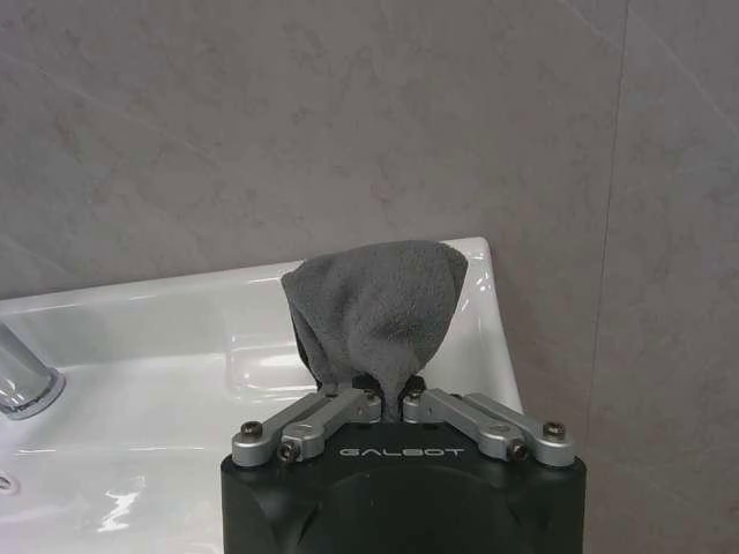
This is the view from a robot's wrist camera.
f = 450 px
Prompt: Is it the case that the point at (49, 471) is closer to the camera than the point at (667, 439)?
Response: yep

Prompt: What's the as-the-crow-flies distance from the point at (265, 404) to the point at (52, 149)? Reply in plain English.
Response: It comes to 9.9 inches.

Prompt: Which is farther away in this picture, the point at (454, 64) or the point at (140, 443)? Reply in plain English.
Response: The point at (140, 443) is further.

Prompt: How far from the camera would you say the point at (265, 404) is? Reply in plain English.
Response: Approximately 13.5 inches.

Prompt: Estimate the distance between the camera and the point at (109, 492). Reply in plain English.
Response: I'd estimate 13.9 inches.

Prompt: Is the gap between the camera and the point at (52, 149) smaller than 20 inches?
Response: yep

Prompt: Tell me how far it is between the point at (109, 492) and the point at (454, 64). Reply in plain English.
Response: I get 15.9 inches.

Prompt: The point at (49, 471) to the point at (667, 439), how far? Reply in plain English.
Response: That's roughly 22.4 inches.

